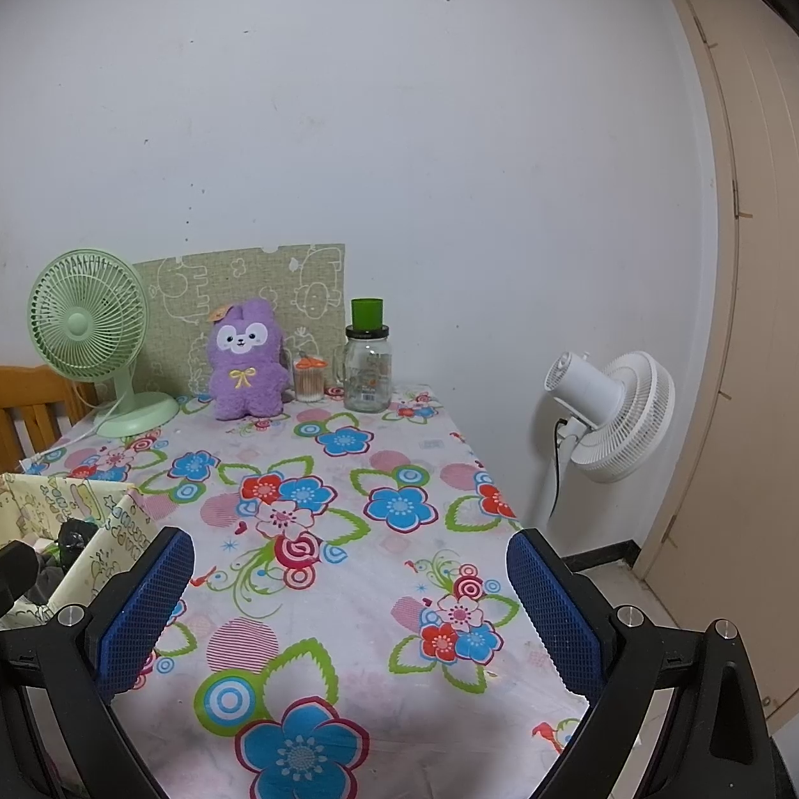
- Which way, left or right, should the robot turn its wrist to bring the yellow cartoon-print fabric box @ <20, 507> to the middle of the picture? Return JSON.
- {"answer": "left"}
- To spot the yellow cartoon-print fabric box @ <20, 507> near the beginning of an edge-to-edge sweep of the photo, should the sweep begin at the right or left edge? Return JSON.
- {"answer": "left"}
